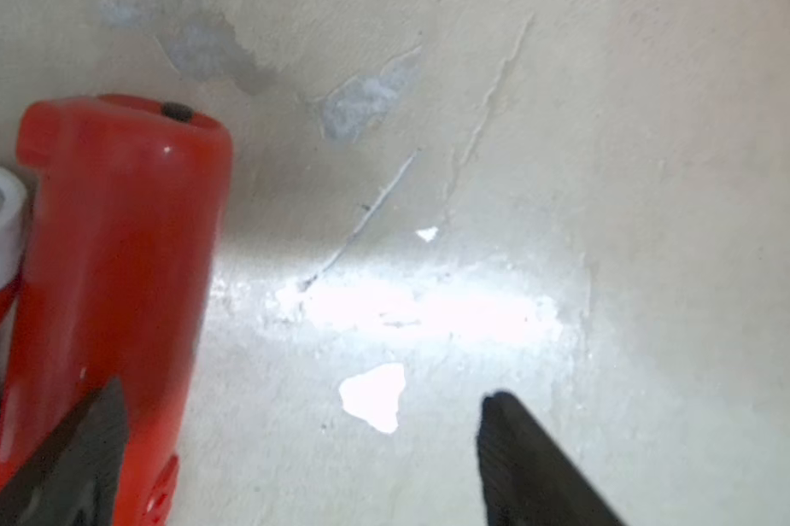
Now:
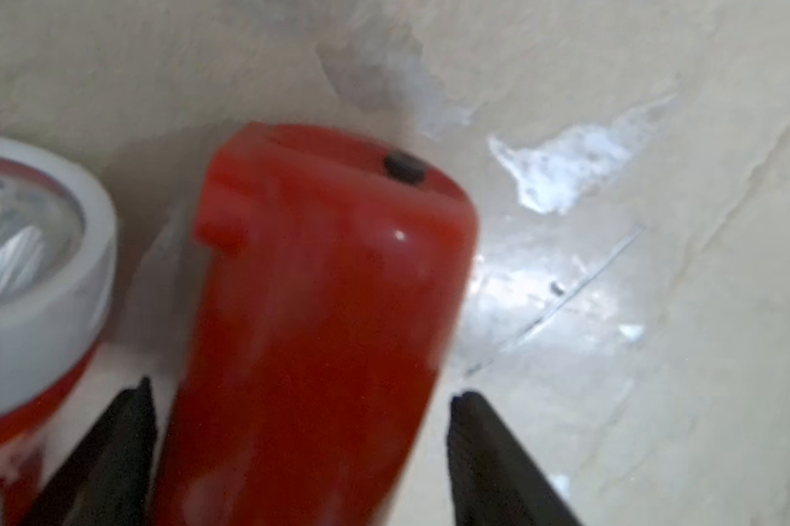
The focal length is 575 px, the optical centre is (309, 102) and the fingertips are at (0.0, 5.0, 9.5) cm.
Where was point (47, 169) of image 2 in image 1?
out of view
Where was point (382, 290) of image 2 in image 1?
[159, 190]
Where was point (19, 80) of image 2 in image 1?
out of view
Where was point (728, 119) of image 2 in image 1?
[463, 61]
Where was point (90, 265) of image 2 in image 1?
[8, 219]
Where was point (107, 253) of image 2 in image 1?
[18, 213]
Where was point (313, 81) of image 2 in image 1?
[158, 61]
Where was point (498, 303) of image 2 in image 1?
[323, 221]
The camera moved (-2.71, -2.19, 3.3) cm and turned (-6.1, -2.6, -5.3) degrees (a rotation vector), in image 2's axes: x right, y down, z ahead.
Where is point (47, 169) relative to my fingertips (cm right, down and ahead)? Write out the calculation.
Match in image 1: out of view, so can't triangulate
Depth ≈ 9.3 cm
Right of the camera = (x − centre x) × depth ÷ focal length = (47 − 309) × 9.3 ÷ 575 = -4.2 cm
Down from the camera = (y − centre y) × depth ÷ focal length = (169 − 102) × 9.3 ÷ 575 = 1.1 cm
Offset = (right, down, depth) − fingertips = (-4.2, 1.1, 9.3) − (0.0, 5.0, 9.5) = (-4.2, -3.9, -0.2) cm
Is that point where the fingertips would close? no
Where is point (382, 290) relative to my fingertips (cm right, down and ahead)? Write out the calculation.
Match in image 1: (159, 190)
Lens distortion: small
With the camera's turn undone = (159, 190) rotated by (6.1, 2.6, 5.3) degrees = (183, 115)
Parallax in x = 183 − 382 = -199 px
Pixels from centre = 183 − 309 = -126 px
Depth = (focal length × move right − pixels from centre × move ahead) ÷ parallax = (575 × (-2.71) − (-126) × 3.3) ÷ (-199) = (-1558.25 − (-415.8)) ÷ (-199) = -1142.45 ÷ (-199) = 5.7 cm
Right of the camera = (x − centre x) × depth ÷ focal length = (382 − 309) × 5.7 ÷ 575 = 0.7 cm
Down from the camera = (y − centre y) × depth ÷ focal length = (290 − 102) × 5.7 ÷ 575 = 1.9 cm
Offset = (right, down, depth) − fingertips = (0.7, 1.9, 5.7) − (0.0, 5.0, 9.5) = (0.7, -3.1, -3.8) cm
Is that point where the fingertips would close? no
